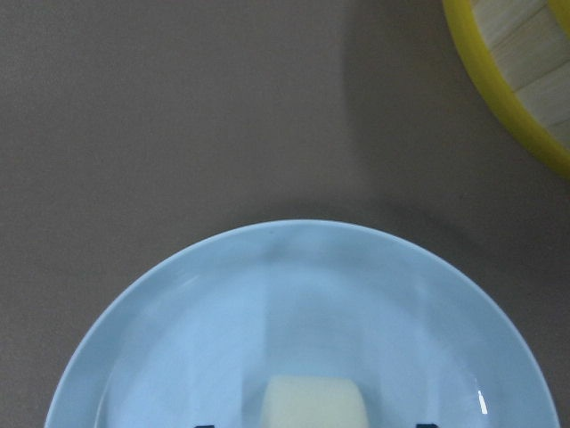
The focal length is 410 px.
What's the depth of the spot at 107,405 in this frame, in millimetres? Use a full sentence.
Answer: Relative to the camera, the spot at 107,405 sits at a depth of 158 millimetres.
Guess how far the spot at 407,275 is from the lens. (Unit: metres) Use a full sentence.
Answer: Relative to the camera, the spot at 407,275 sits at a depth of 0.155 metres.
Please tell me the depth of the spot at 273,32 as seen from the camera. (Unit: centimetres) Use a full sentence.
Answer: From the lens, the spot at 273,32 is about 17.1 centimetres away.
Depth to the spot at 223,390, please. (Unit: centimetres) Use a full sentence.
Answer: Measured from the camera, the spot at 223,390 is 16.1 centimetres away.
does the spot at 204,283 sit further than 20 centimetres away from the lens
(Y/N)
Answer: N
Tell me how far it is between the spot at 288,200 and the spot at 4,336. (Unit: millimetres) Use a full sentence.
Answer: Going straight from the spot at 288,200 to the spot at 4,336 covers 125 millimetres.
